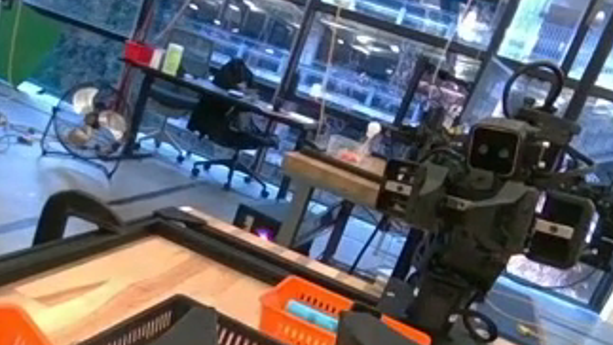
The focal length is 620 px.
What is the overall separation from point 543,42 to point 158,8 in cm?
274.3

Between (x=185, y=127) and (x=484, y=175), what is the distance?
437.1 cm

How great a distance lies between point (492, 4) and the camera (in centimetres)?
430.5

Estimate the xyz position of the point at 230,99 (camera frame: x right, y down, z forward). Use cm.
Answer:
(-56.0, -51.8, 446.0)

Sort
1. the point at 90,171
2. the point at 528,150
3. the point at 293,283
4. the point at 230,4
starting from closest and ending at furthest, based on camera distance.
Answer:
the point at 528,150, the point at 293,283, the point at 90,171, the point at 230,4

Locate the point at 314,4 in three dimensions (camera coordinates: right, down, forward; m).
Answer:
(0.032, -1.173, 4.508)

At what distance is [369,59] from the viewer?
447.4cm

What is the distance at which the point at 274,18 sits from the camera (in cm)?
460.8

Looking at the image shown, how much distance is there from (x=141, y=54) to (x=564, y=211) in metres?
4.34

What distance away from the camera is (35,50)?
494.0 cm

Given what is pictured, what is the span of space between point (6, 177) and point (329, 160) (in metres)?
2.17

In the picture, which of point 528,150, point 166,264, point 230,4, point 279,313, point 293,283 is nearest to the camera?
point 279,313

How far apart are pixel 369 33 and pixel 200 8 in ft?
4.21

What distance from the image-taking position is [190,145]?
481.1 centimetres

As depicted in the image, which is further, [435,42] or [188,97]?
[188,97]

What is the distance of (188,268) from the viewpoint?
2.364ft

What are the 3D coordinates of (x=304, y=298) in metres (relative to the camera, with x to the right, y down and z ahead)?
(-0.004, 0.133, 0.643)

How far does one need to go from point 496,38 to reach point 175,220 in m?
3.84

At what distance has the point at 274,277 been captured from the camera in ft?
2.52

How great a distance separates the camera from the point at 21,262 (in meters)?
0.54

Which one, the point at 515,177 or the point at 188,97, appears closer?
the point at 515,177

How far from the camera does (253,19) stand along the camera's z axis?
4630 millimetres

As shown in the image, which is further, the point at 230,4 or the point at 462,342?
the point at 230,4
